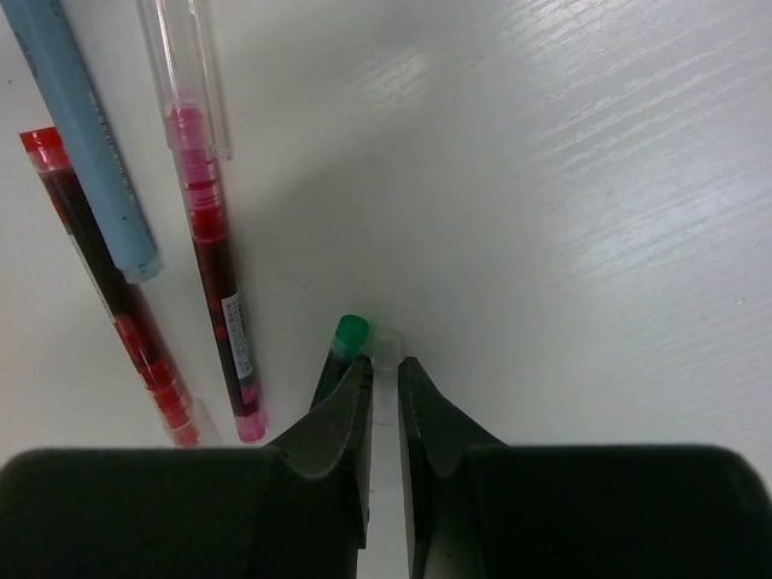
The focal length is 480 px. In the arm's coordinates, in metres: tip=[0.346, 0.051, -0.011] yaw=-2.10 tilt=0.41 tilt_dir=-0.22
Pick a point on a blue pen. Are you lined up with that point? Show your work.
Blue pen: pixel (39, 23)
Spot straight below the gripper: (387, 360)
Offset right in the picture ≈ -0.082 m
Offset up in the picture ≈ 0.095 m
Picture right, in the arm's axes = (cos(yaw), sin(yaw)) = (cos(-2.10), sin(-2.10)) = (-0.505, -0.863)
Picture up, in the arm's axes = (-sin(yaw), cos(yaw)) = (0.863, -0.505)
Move = offset right × picture right + offset up × picture up = -0.082 × (-0.505, -0.863) + 0.095 × (0.863, -0.505) = (0.123, 0.023) m
New position = tip + move = (0.346, 0.051) + (0.123, 0.023) = (0.469, 0.074) m
Distance to move = √(0.123² + 0.023²) = 0.125 m
Lined up (within 0.02 m)? 0.125 ≥ 0.02, so no
